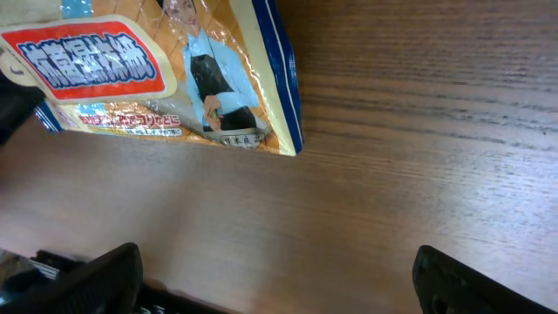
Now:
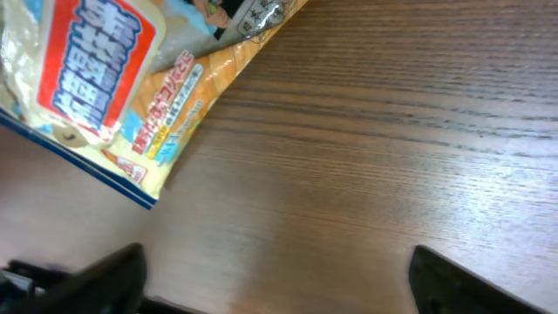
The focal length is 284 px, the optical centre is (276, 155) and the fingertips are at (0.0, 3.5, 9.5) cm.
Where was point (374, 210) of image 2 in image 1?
[414, 210]
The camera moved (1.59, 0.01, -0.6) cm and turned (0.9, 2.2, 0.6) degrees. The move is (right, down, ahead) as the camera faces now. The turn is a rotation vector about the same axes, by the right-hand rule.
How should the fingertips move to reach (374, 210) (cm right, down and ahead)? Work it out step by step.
Same point in image 1: (414, 210)
Lens distortion: small
Without the rotation = (414, 210) rotated by (-0.9, -2.2, -0.6) degrees = (402, 212)
Parallax in x = 402 - 374 = 28 px
Pixels from centre = 402 - 276 = 126 px
Depth = (focal length × move right - pixels from centre × move ahead) / parallax = (284 × 1.59 - 126 × (-0.6)) / 28 = (451.56 - (-75.6)) / 28 = 527.16 / 28 = 18.8 cm
Right of the camera = (x - centre x) × depth / focal length = (374 - 276) × 18.8 / 284 = 6.5 cm
Down from the camera = (y - centre y) × depth / focal length = (210 - 155) × 18.8 / 284 = 3.6 cm
From the fingertips = (right, down, depth) - fingertips = (6.5, 3.6, 18.8) - (0.0, 3.5, 9.5) = (6.5, 0.1, 9.3) cm
Is that point where the fingertips would close? no
